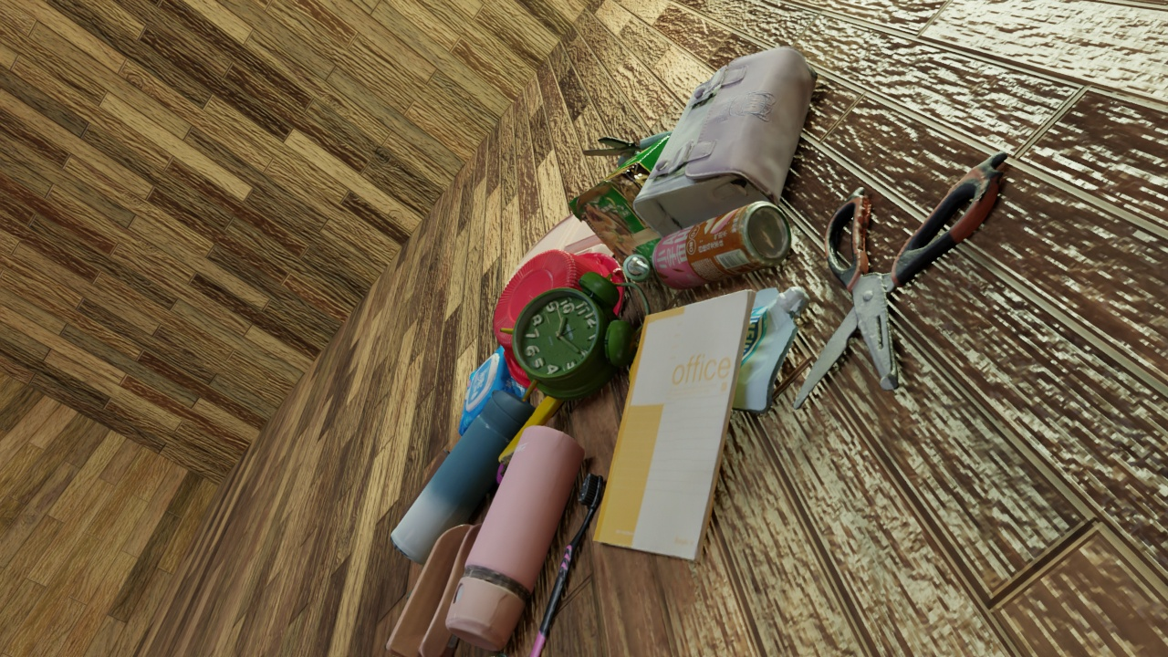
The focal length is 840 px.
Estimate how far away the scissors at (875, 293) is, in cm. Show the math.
Edge pixels: (1005, 154), (796, 408)
True span across the line of sight ~ 23.4 cm
Span in the image = sqrt((1005 - 796)**2 + (408 - 154)**2) = 329 px
Distance from the camera = focal length * true span / span in the image = 840 * 23.4 / 329 = 59.7 cm
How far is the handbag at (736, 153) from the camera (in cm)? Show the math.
Edge pixels: (781, 46), (683, 229)
True span across the line of sight ~ 21.2 cm
Span in the image = sqrt((781 - 683)**2 + (229 - 46)**2) = 208 px
Distance from the camera = focal length * true span / span in the image = 840 * 21.2 / 208 = 85.6 cm
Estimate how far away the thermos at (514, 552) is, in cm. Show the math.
Edge pixels: (560, 430), (470, 644)
True span across the line of sight ~ 21.5 cm
Span in the image = sqrt((560 - 470)**2 + (644 - 430)**2) = 232 px
Distance from the camera = focal length * true span / span in the image = 840 * 21.5 / 232 = 77.8 cm
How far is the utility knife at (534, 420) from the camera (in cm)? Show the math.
Edge pixels: (555, 398), (502, 463)
True span across the line of sight ~ 9.0 cm
Span in the image = sqrt((555 - 502)**2 + (463 - 398)**2) = 84 px
Distance from the camera = focal length * true span / span in the image = 840 * 9.0 / 84 = 90.0 cm
